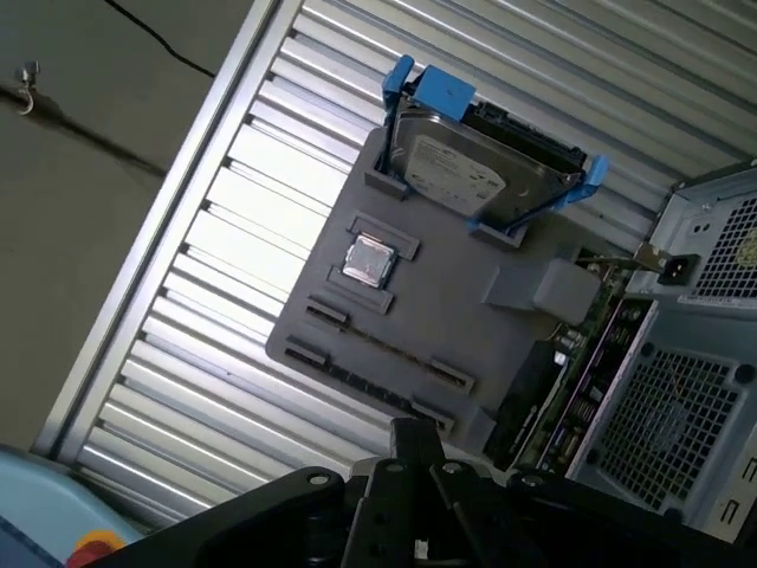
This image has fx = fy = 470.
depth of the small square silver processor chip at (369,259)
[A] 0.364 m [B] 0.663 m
A
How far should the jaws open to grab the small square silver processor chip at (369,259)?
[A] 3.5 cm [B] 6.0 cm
A
